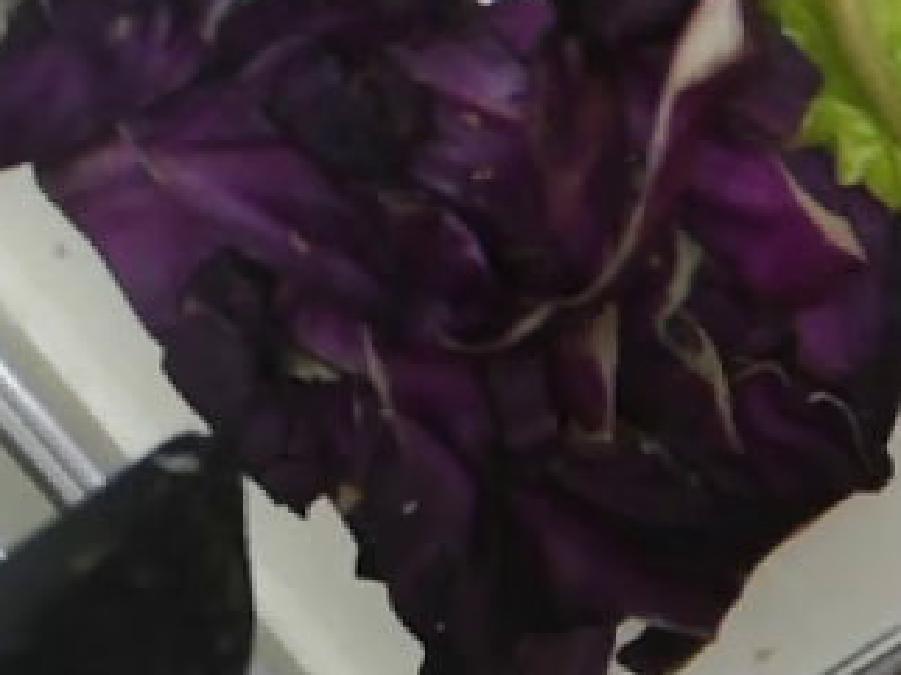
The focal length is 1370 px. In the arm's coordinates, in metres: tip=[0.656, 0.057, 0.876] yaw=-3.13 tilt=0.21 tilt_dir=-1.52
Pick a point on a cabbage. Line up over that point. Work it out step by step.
Cabbage: at (510, 306)
Spot straight below the gripper: (656, 329)
Gap right in the picture: about -0.019 m
Gap up in the picture: about 0.005 m
Picture right, in the arm's axes = (cos(yaw), sin(yaw)) = (cos(-3.13), sin(-3.13)) = (-1.000, -0.012)
Picture up, in the arm's axes = (-sin(yaw), cos(yaw)) = (0.012, -1.000)
Move = gap right * picture right + gap up * picture up = -0.019 * (-1.000, -0.012) + 0.005 * (0.012, -1.000) = (0.019, -0.005) m
Goal = tip + move = (0.656, 0.057) + (0.019, -0.005) = (0.675, 0.052) m
Distance to move = sqrt(0.019^2 + (-0.005)^2) = 0.01965 m
Lined up to begin with (within 0.02 m)? 0.01965 < 0.02, so yes
